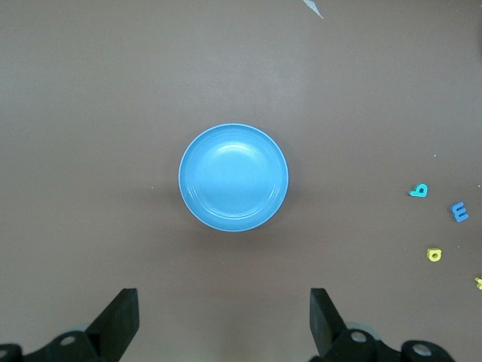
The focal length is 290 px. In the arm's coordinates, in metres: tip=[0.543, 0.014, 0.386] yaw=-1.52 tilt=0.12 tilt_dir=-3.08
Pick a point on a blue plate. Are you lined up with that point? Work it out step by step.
Blue plate: pixel (233, 169)
Going straight down, the gripper lands at: (237, 173)
Error right in the image ≈ -0.007 m
Error up in the image ≈ 0.008 m
Image right, in the arm's axes = (cos(yaw), sin(yaw)) = (cos(-1.52), sin(-1.52)) = (0.051, -0.999)
Image up, in the arm's axes = (-sin(yaw), cos(yaw)) = (0.999, 0.051)
Move = error right × image right + error up × image up = -0.007 × (0.051, -0.999) + 0.008 × (0.999, 0.051) = (0.008, 0.007) m
Goal = tip + move = (0.543, 0.014) + (0.008, 0.007) = (0.551, 0.021) m
Length of the move = √(0.008² + 0.007²) = 0.011 m
Lined up (within 0.02 m)? 0.011 < 0.02, so yes
